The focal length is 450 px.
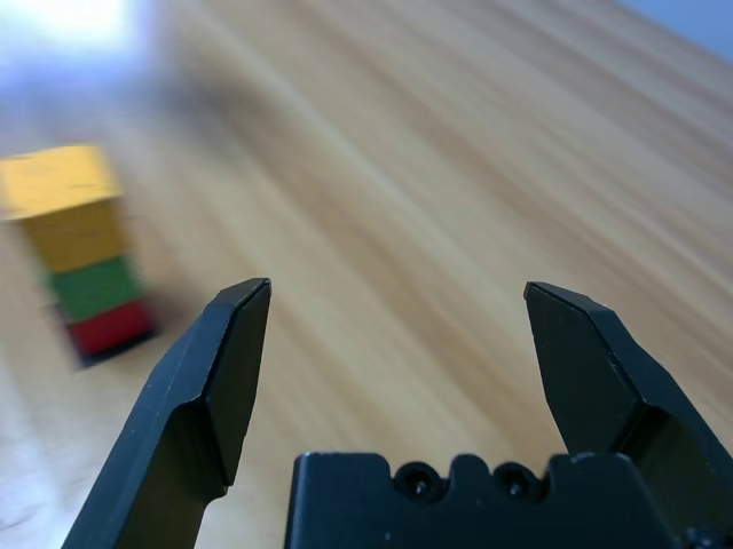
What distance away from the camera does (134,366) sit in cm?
24.6

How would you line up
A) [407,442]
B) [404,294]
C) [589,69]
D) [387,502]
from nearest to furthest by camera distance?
[387,502], [407,442], [404,294], [589,69]

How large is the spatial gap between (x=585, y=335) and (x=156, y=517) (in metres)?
0.090

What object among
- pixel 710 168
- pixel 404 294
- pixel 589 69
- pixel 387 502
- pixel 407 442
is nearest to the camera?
pixel 387 502

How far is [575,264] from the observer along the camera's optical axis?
1.114 ft

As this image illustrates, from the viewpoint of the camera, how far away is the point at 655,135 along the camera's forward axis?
0.460m

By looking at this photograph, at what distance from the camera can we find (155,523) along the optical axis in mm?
68

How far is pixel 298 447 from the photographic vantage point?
23.2 centimetres

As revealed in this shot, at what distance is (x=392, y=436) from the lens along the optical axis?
241mm

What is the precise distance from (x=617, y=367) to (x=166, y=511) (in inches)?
3.35

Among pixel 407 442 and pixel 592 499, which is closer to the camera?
pixel 592 499

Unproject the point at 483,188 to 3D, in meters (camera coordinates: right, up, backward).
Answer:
(0.104, 0.072, -0.378)

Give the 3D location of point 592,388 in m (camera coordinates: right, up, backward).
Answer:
(0.049, -0.024, -0.094)

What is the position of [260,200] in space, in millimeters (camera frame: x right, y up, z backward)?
(-74, 55, -335)

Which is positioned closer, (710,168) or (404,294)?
(404,294)

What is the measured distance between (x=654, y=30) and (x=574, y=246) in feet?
1.572

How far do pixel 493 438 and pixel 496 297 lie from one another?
9.9 centimetres

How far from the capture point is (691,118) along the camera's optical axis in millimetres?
488

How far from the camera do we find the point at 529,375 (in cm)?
27.6

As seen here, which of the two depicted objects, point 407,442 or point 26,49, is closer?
point 407,442

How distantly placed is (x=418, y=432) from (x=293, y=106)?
1.006 feet

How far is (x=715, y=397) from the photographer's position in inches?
11.34

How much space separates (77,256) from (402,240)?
0.205 meters
